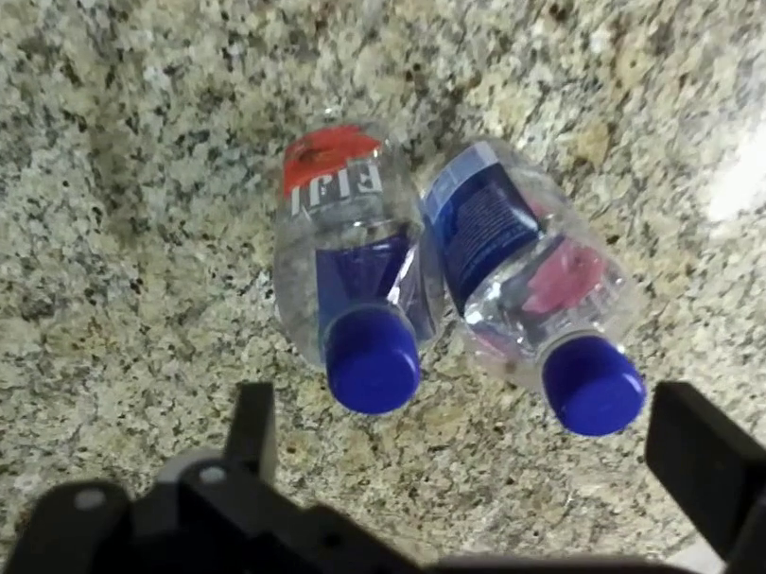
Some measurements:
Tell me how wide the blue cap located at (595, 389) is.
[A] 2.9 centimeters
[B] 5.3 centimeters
[A] 2.9 centimeters
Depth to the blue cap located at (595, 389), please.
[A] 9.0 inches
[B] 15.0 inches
[A] 9.0 inches
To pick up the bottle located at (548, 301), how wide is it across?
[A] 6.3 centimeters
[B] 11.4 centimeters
[A] 6.3 centimeters
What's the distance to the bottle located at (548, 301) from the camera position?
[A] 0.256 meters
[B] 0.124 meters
[A] 0.256 meters
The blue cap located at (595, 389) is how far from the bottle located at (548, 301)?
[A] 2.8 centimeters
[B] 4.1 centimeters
[B] 4.1 centimeters
